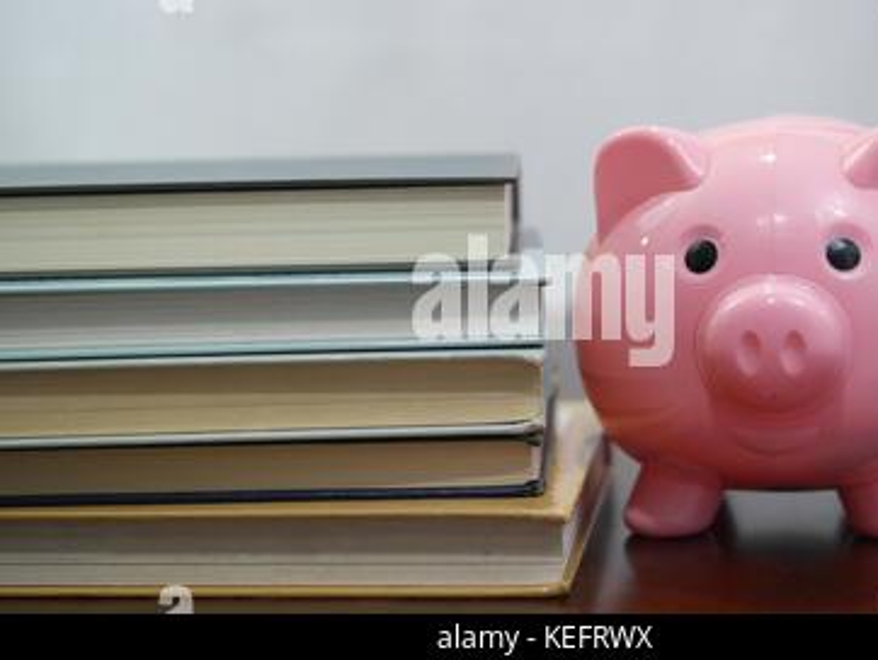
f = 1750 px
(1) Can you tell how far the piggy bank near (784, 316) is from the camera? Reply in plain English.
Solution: The range from the camera to the piggy bank near (784, 316) is 52.1 cm.
